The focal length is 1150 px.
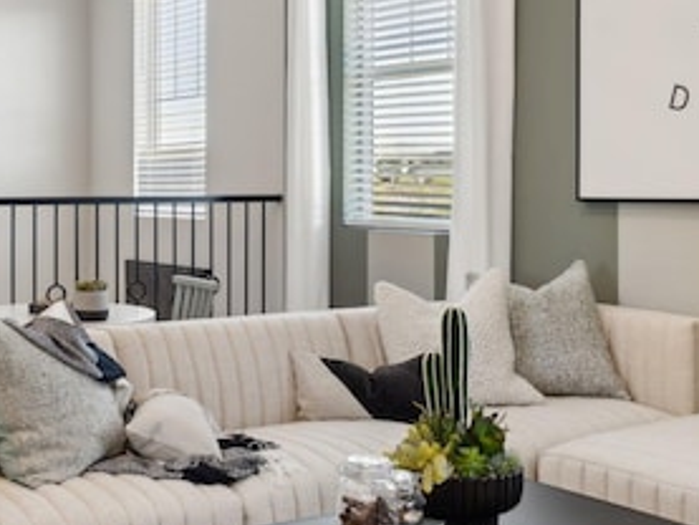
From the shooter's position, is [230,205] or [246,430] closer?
[246,430]

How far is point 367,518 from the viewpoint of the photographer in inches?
86.2

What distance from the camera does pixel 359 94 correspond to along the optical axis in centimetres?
529

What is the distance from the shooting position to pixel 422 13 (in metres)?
4.94

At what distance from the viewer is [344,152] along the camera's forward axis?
5.36 meters

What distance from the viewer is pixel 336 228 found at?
5.43m

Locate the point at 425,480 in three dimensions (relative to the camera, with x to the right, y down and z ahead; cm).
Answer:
(14, 42, 231)

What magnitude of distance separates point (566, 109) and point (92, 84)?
3.93m

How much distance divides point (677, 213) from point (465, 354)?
6.30 feet

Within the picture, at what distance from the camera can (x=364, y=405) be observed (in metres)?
3.71

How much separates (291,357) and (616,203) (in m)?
1.36

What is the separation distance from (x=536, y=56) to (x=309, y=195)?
1.32 metres

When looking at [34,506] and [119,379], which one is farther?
[119,379]

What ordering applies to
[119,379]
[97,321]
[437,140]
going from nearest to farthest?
1. [119,379]
2. [97,321]
3. [437,140]

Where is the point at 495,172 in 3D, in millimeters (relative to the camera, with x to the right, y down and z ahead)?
(559, -353, 4565)

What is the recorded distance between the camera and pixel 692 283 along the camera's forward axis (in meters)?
4.08

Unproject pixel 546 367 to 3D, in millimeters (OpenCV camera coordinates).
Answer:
(643, 343, 3990)

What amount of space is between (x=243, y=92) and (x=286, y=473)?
329 cm

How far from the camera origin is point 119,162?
7120 millimetres

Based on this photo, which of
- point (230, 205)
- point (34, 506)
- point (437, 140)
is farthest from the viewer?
point (230, 205)

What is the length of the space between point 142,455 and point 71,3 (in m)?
4.99

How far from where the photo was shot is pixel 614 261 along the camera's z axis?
4.32 meters

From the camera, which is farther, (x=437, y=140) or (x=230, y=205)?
(x=230, y=205)
